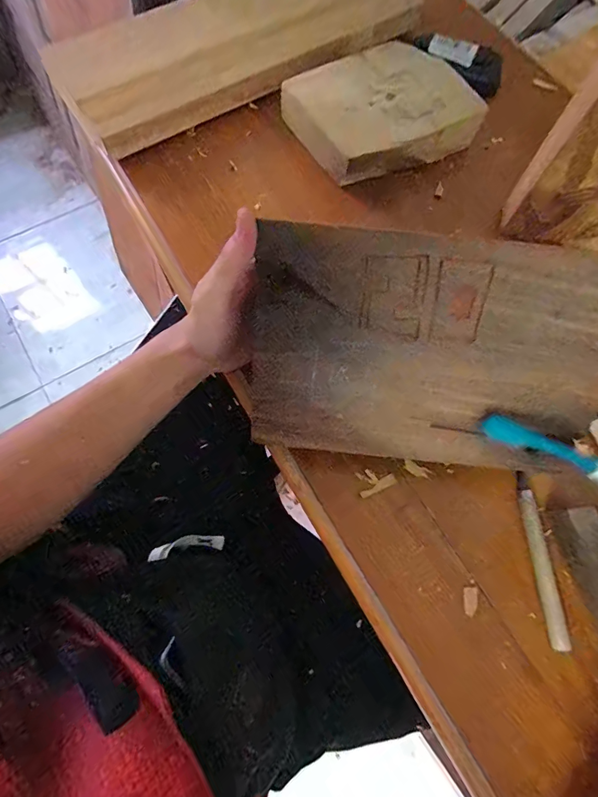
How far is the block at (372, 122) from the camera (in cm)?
41.1
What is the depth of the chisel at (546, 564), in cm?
29.4
